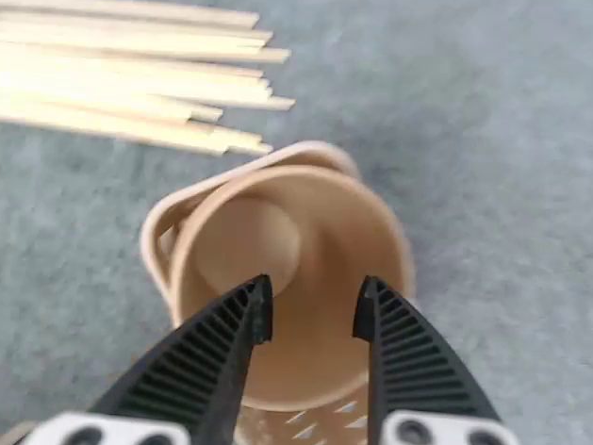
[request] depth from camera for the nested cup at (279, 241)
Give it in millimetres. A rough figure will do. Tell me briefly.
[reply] The depth is 281mm.
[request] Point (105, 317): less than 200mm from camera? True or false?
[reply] False.
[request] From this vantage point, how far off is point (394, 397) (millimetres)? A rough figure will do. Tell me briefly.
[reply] Estimated at 90mm.
